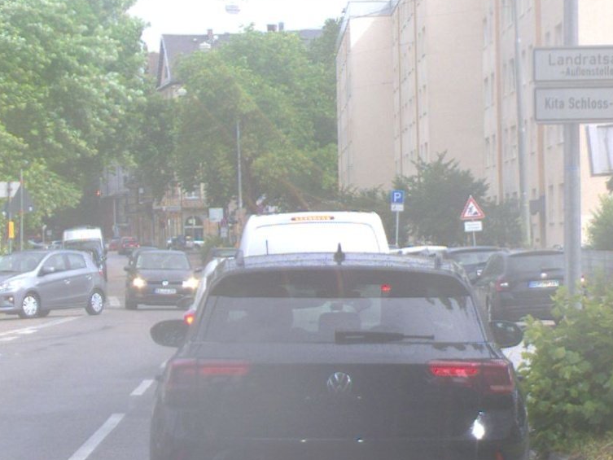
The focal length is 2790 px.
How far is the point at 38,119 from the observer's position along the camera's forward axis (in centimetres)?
7816

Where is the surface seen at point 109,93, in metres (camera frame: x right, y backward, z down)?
(-5.43, -77.10, -3.75)

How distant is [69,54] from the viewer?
3038 inches

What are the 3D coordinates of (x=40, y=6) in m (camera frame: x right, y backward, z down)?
(-7.09, -74.52, -5.93)

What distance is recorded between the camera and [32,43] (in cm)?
7471

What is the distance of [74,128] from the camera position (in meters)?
76.8

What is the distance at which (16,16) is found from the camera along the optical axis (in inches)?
2933

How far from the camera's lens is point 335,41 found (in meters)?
26.7

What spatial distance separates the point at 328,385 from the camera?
12.4 m

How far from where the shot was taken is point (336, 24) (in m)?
26.6

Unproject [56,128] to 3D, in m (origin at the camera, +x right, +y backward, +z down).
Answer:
(-6.88, -76.94, -2.78)

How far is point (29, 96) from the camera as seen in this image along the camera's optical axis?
75.6m
